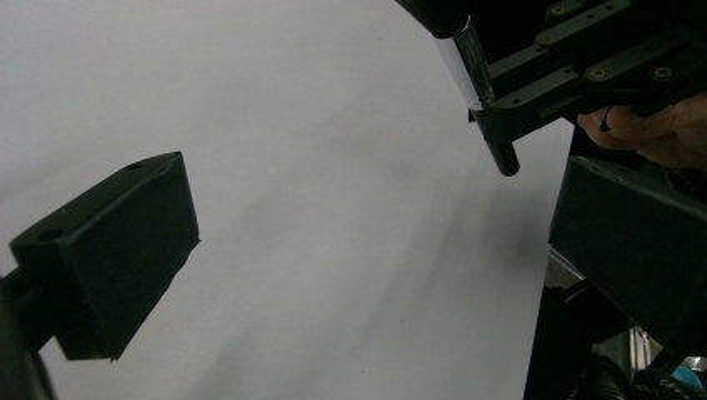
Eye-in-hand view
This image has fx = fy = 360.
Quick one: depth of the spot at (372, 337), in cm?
19.8 cm.
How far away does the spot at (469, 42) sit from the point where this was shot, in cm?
13.3 cm.
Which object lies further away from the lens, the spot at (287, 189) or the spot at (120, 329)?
The spot at (287, 189).
